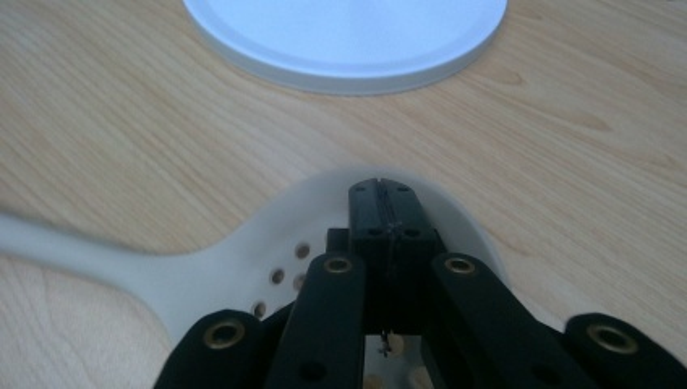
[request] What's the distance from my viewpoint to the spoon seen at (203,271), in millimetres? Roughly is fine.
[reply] 138 mm
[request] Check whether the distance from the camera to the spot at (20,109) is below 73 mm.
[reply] Nope
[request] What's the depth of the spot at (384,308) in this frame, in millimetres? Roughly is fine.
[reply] 82 mm
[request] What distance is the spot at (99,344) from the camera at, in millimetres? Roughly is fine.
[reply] 124 mm
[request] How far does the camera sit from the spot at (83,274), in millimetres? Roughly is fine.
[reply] 135 mm
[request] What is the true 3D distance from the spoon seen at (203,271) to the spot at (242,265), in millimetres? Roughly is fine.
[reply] 22 mm
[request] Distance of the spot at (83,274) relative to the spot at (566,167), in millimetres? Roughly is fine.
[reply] 218 mm
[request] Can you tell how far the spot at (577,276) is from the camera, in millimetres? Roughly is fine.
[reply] 145 mm
